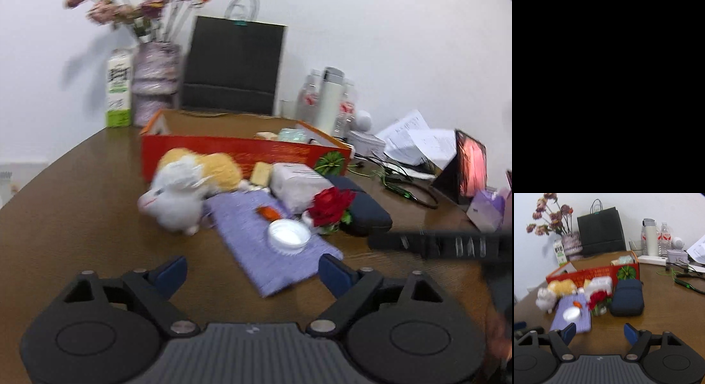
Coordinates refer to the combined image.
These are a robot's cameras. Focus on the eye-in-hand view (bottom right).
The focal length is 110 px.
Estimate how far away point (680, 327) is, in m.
0.16
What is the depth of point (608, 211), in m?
0.45
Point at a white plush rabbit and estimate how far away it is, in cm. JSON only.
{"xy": [546, 299], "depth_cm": 27.8}
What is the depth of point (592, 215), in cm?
49.9
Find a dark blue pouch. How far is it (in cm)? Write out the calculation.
Location: (627, 297)
Edge pixels: (612, 298), (643, 296)
Apparent size = sqrt((643 - 612)**2 + (298 - 296)**2) = 31 px
Physical size ~ 6.8 cm
Distance = focal length * physical size / apparent size = 110 * 6.8 / 31 = 24.1 cm
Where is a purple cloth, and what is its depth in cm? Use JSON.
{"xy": [582, 323], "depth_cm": 22.4}
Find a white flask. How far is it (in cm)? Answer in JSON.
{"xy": [650, 237], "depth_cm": 44.9}
